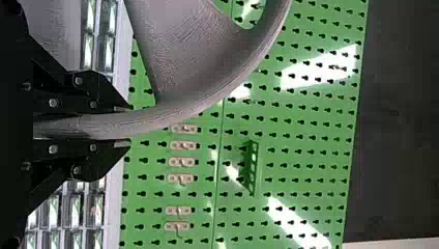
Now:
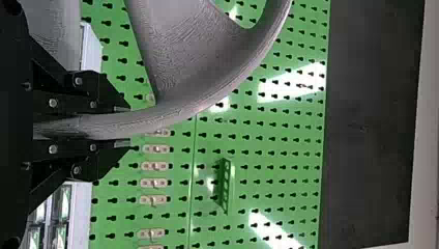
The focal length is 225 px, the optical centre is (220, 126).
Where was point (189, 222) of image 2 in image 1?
[215, 202]
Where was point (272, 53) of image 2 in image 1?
[305, 32]
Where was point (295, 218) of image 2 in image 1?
[321, 204]
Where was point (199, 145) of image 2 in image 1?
[226, 126]
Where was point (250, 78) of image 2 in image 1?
[279, 58]
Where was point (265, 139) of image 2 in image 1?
[294, 122]
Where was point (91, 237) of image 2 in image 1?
[123, 210]
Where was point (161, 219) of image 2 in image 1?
[188, 197]
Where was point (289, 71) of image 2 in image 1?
[322, 51]
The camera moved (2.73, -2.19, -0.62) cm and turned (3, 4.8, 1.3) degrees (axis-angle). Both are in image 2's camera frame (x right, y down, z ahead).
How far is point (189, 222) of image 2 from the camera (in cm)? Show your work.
Match in image 1: (215, 202)
Lens distortion: small
Corrected for the turn = (215, 202) rotated by (-3, -4.8, -1.3) degrees = (198, 216)
Parallax in x = 198 - 189 = 9 px, too small to triangulate
Depth ~ 68.4 cm
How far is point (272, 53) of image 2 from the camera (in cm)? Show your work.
Match in image 1: (305, 32)
Lens distortion: small
Corrected for the turn = (305, 32) rotated by (-3, -4.8, -1.3) degrees = (281, 46)
Parallax in x = 281 - 272 = 9 px, too small to triangulate
Depth ~ 77.4 cm
